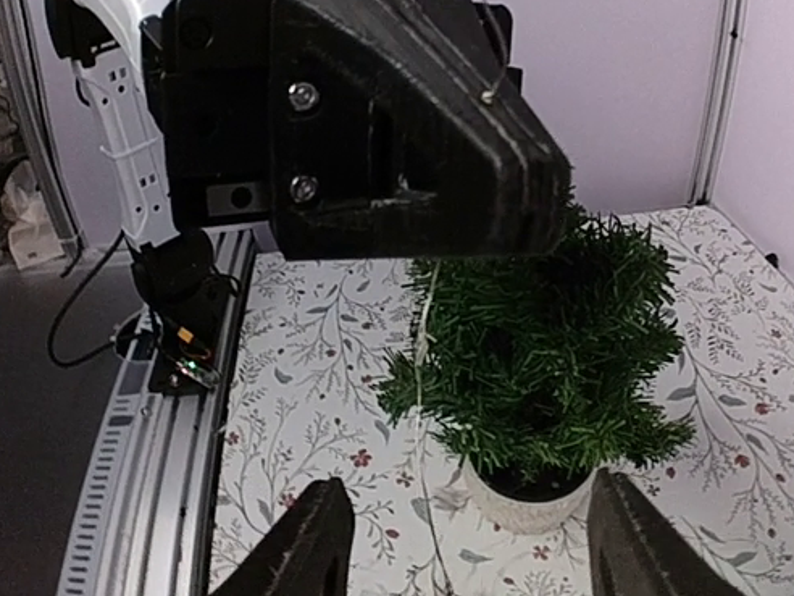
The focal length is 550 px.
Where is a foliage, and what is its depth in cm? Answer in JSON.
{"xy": [551, 344], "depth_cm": 26.7}
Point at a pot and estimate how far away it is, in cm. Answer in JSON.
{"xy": [518, 516], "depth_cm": 36.5}
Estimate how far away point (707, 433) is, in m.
0.47
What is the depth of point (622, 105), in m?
0.79
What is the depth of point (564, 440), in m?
0.27
